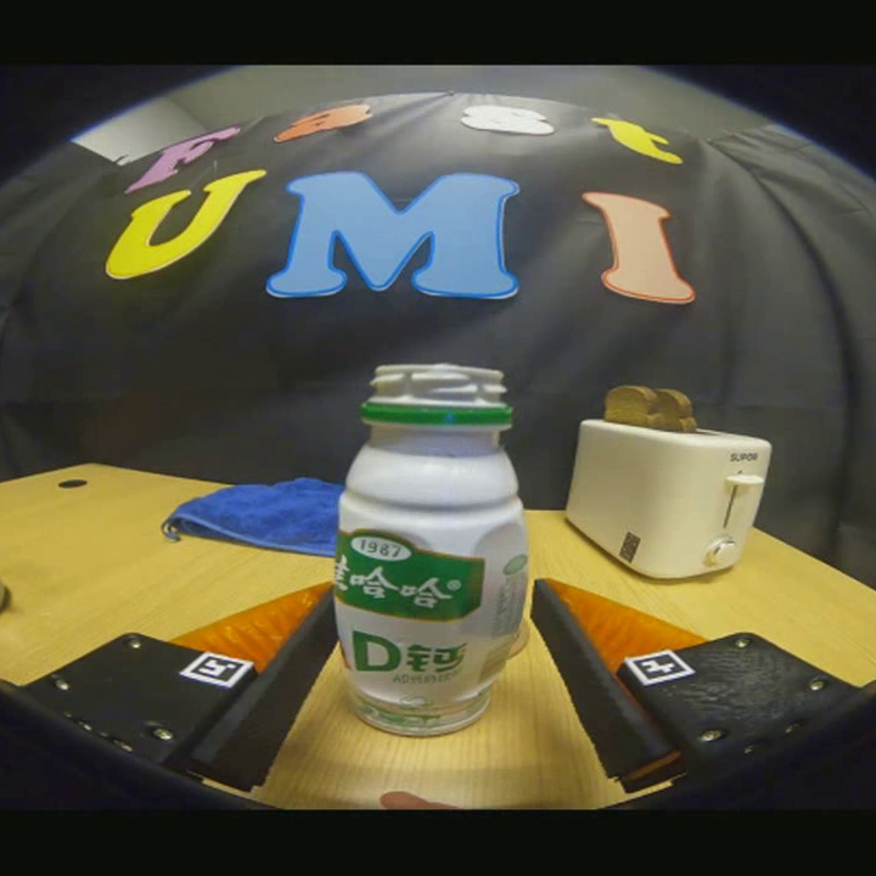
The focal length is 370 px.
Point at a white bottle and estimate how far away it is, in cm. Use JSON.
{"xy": [432, 588], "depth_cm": 9.0}
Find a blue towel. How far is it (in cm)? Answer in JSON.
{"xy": [281, 515], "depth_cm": 35.1}
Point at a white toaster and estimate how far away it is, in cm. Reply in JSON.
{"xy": [664, 484], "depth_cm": 27.0}
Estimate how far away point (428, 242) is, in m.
0.408
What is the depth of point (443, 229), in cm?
40.1
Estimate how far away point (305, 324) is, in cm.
45.0
